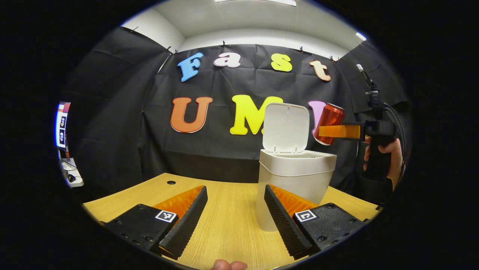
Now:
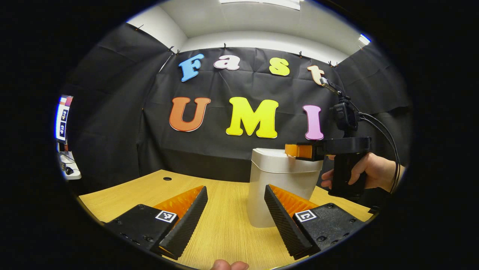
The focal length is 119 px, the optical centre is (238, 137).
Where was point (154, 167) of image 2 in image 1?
[157, 171]
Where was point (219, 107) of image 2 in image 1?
[221, 106]
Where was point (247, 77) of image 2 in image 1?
[249, 74]
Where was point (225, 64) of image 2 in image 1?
[225, 61]
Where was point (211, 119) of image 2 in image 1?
[213, 119]
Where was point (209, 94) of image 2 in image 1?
[211, 93]
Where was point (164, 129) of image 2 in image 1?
[166, 131]
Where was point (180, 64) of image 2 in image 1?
[179, 64]
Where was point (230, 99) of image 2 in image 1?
[233, 98]
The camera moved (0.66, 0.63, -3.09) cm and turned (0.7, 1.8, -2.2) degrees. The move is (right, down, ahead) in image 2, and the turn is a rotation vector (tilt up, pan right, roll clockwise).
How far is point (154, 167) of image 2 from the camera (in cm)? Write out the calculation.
In image 1: (157, 171)
Lens distortion: too large to triangulate
Estimated depth ≈ 69.4 cm
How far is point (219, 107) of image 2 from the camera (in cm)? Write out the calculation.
In image 1: (221, 106)
Lens distortion: too large to triangulate
Estimated depth ≈ 79.2 cm
